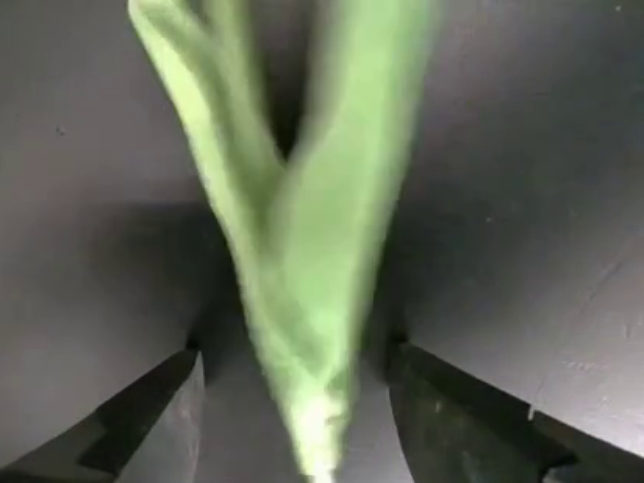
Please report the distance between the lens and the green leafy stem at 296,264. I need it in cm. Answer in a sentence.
The range from the camera to the green leafy stem at 296,264 is 9.5 cm.
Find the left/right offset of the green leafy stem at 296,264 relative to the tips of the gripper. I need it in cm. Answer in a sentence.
To be in line with the green leafy stem at 296,264, the fingertips should slide 0.4 cm left.
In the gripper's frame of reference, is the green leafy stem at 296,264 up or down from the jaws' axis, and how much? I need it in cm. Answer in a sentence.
Relative to where the jaws point in the wrist view, the green leafy stem at 296,264 is 2.5 cm up.
